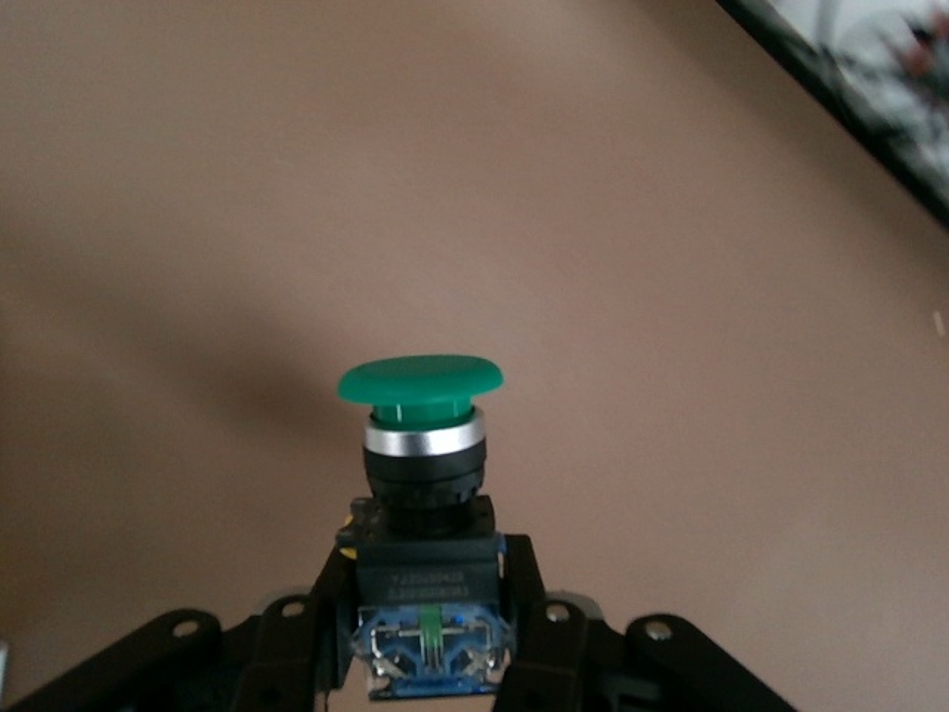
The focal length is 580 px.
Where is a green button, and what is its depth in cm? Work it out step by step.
Location: (412, 392)
Opposite edges: (338, 392), (487, 392)
Span in pixels = 487 - 338 = 149 px
Actual span ≈ 3.5 cm
Distance = focal length · actual span / span in pixels = 580 · 3.5 / 149 = 13.6 cm
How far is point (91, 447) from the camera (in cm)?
34.2
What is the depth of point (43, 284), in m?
0.333
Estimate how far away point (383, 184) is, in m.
0.360
